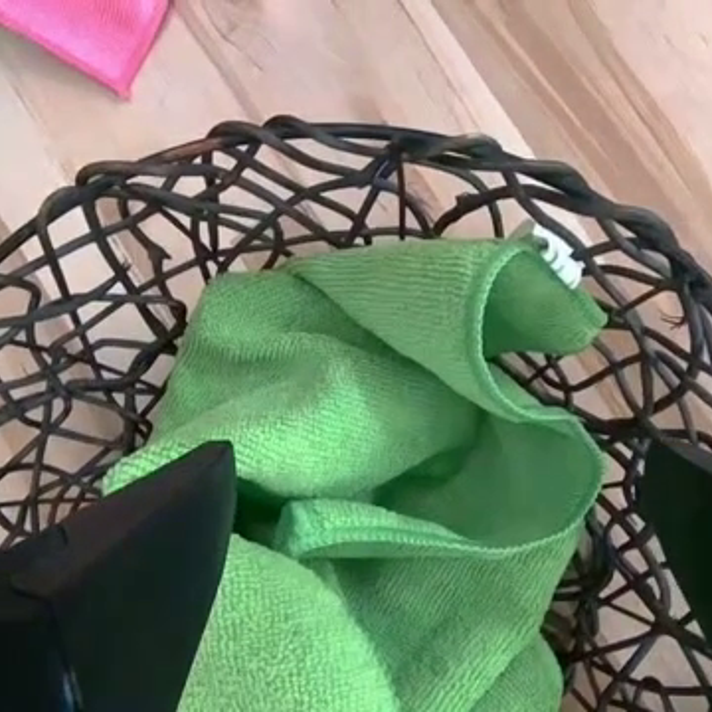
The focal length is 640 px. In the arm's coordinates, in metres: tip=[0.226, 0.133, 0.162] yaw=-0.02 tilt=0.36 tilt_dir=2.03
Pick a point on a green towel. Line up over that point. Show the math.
Green towel: at (422, 477)
Spot straight below the gripper: (483, 384)
Gap right in the image ~ -0.020 m
Gap up in the image ~ -0.030 m
Image right, in the arm's axes = (cos(yaw), sin(yaw)) = (cos(-0.02), sin(-0.02)) = (1.000, -0.020)
Image up, in the arm's axes = (-sin(yaw), cos(yaw)) = (0.020, 1.000)
Move = gap right * image right + gap up * image up = -0.020 * (1.000, -0.020) + (-0.030) * (0.020, 1.000) = (-0.021, -0.030) m
Target = tip + move = (0.226, 0.133) + (-0.021, -0.030) = (0.205, 0.103) m
Length of the move = sqrt((-0.021)**2 + (-0.030)**2) = 0.037 m
Lined up to begin with (within 0.02 m)? 0.037 >= 0.02, so no
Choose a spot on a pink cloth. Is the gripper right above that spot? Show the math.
Pink cloth: at (95, 32)
Spot straight below the gripper: (483, 384)
Gap right in the image ~ -0.177 m
Gap up in the image ~ 0.159 m
Image right, in the arm's axes = (cos(yaw), sin(yaw)) = (cos(-0.02), sin(-0.02)) = (1.000, -0.020)
Image up, in the arm's axes = (-sin(yaw), cos(yaw)) = (0.020, 1.000)
Move = gap right * image right + gap up * image up = -0.177 * (1.000, -0.020) + 0.159 * (0.020, 1.000) = (-0.174, 0.163) m
Target = tip + move = (0.226, 0.133) + (-0.174, 0.163) = (0.052, 0.296) m
Length of the move = sqrt((-0.174)**2 + 0.163**2) = 0.238 m
Lined up (within 0.02 m)? 0.238 >= 0.02, so no
